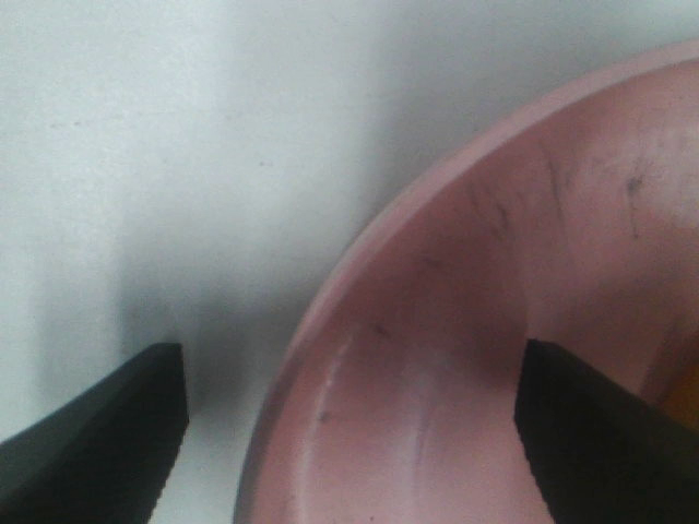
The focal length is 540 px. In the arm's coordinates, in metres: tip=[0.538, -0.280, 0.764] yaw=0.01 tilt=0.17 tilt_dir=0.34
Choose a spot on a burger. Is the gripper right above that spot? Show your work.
Burger: pixel (684, 390)
Going straight down, the gripper lands at: (351, 382)
Error right in the picture: about 0.077 m
Error up in the picture: about -0.004 m
Picture right, in the arm's axes = (cos(yaw), sin(yaw)) = (cos(0.01), sin(0.01)) = (1.000, 0.010)
Picture up, in the arm's axes = (-sin(yaw), cos(yaw)) = (-0.010, 1.000)
Move = error right * picture right + error up * picture up = 0.077 * (1.000, 0.010) + (-0.004) * (-0.010, 1.000) = (0.077, -0.003) m
Goal = tip + move = (0.538, -0.280) + (0.077, -0.003) = (0.615, -0.283) m
Length of the move = sqrt(0.077^2 + (-0.003)^2) = 0.077 m
Lined up (within 0.02 m)? 0.077 >= 0.02, so no
